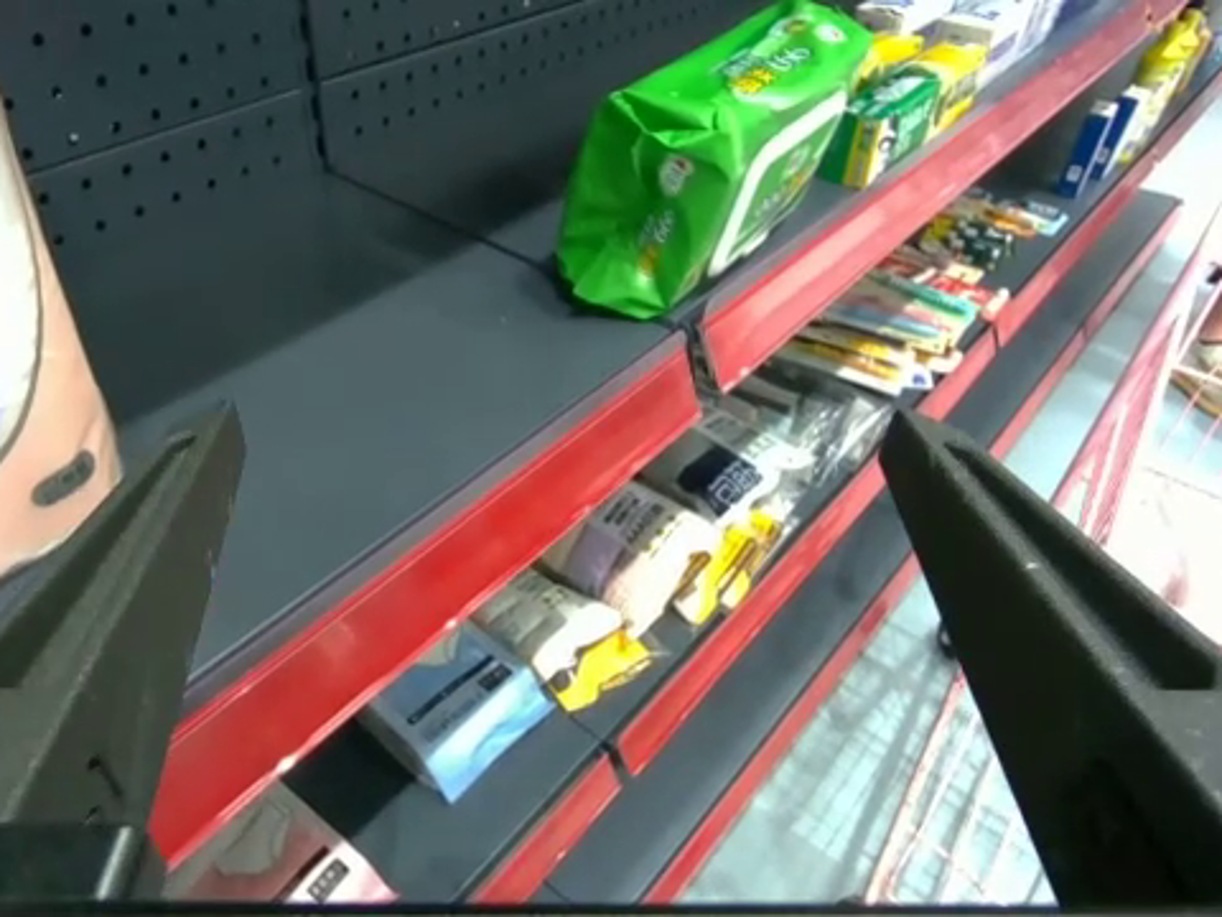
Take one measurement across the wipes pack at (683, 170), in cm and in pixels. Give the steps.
True size ≈ 20.9 cm
Edges: (559, 256), (870, 43)
Apparent size = √((870 - 559)² + (256 - 43)²) = 377 px
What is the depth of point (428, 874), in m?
0.642
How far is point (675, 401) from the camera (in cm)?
42.7
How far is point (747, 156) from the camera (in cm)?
37.3
